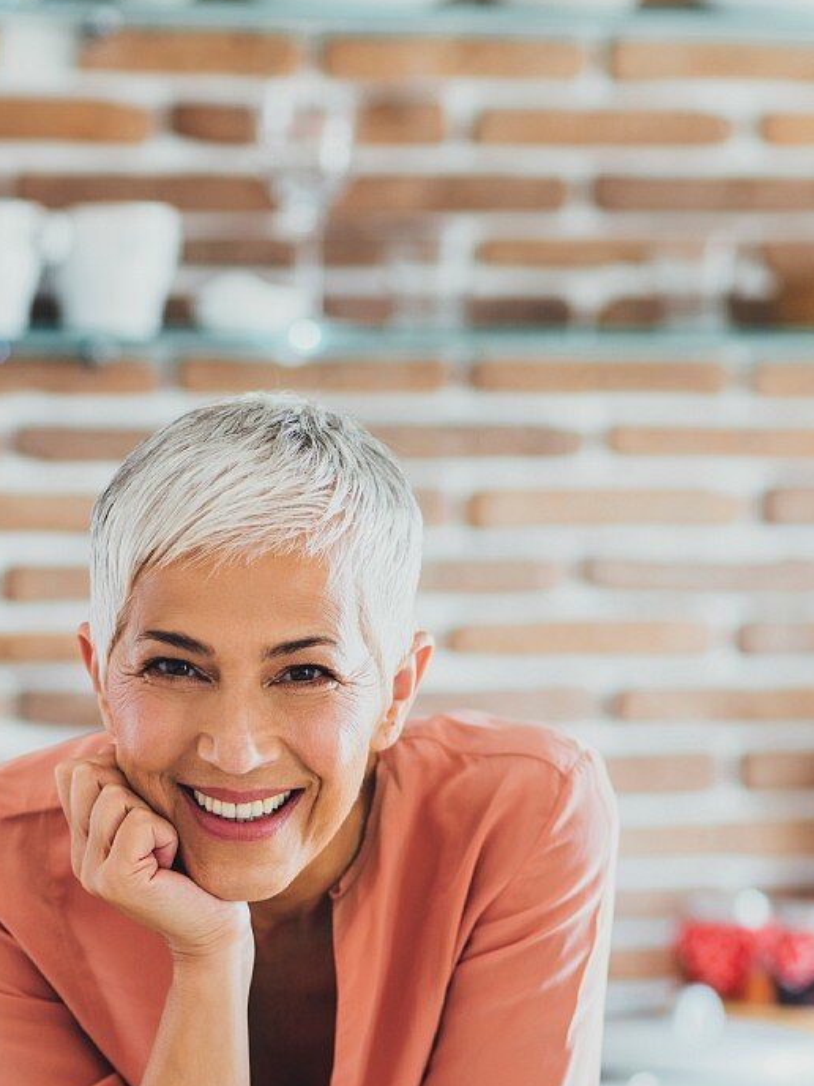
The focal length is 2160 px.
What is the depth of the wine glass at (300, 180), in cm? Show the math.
Edges: (329, 78), (312, 317)
Physical span: about 31.2 cm
Apparent span = sqrt((329 - 312)^2 + (317 - 78)^2) = 240 px
Distance from the camera = focal length * physical span / apparent span = 2160 * 31.2 / 240 = 280.8 cm
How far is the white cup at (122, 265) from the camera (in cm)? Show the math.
Edges: (113, 203), (113, 344)
Physical span: about 18.2 cm
Apparent span = 344 - 203 = 141 px
Distance from the camera = focal length * physical span / apparent span = 2160 * 18.2 / 141 = 278.8 cm
